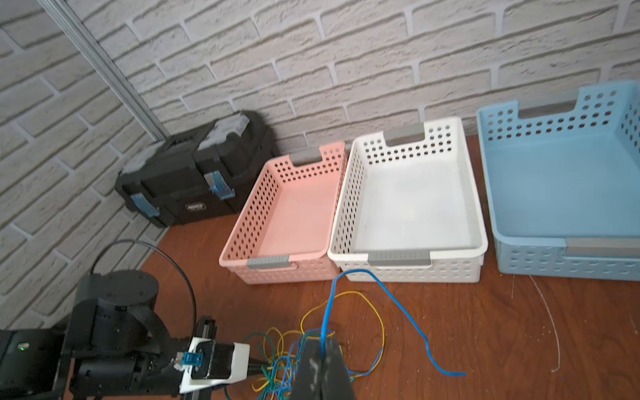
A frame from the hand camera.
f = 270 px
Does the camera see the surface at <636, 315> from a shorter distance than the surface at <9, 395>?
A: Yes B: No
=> B
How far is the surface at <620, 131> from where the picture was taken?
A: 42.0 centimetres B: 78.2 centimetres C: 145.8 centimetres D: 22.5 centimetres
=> A
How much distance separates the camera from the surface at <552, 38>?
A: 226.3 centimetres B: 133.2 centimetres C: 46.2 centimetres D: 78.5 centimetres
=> C
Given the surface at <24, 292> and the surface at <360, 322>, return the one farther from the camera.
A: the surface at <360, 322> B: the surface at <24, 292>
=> B
